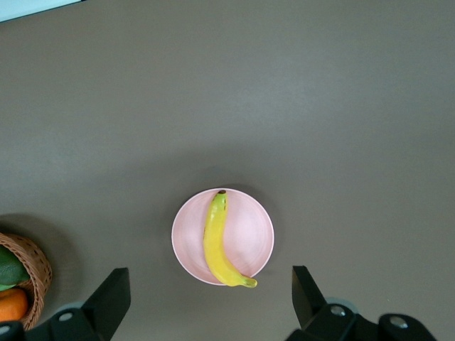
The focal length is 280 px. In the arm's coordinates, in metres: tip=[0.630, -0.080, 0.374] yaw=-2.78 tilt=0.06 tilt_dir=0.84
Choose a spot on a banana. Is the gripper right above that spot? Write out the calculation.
Banana: pixel (216, 241)
Going straight down, the gripper lands at: (231, 175)
Error right in the picture ≈ -0.028 m
Error up in the picture ≈ -0.120 m
Picture right, in the arm's axes = (cos(yaw), sin(yaw)) = (cos(-2.78), sin(-2.78)) = (-0.935, -0.354)
Picture up, in the arm's axes = (-sin(yaw), cos(yaw)) = (0.354, -0.935)
Move = error right × picture right + error up × picture up = -0.028 × (-0.935, -0.354) + (-0.120) × (0.354, -0.935) = (-0.016, 0.122) m
Target = tip + move = (0.630, -0.080) + (-0.016, 0.122) = (0.614, 0.042) m
Length of the move = √((-0.016)² + 0.122²) = 0.123 m
Lined up (within 0.02 m)? 0.123 ≥ 0.02, so no
